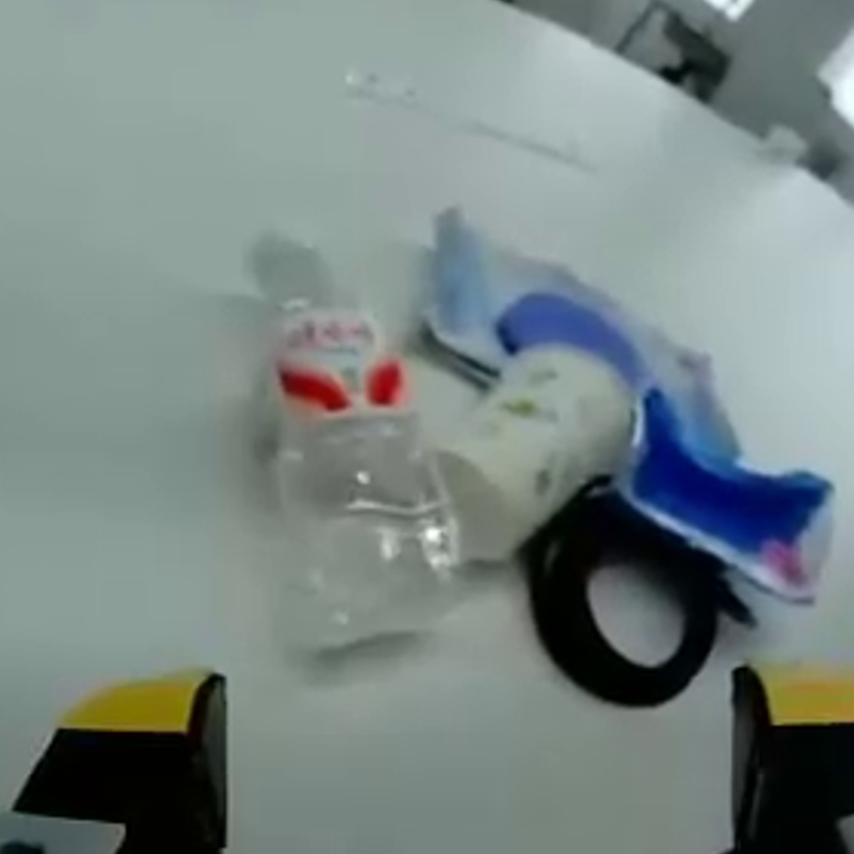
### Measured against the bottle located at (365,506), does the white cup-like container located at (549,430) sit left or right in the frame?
right

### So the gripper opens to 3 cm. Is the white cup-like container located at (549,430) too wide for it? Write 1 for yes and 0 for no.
1

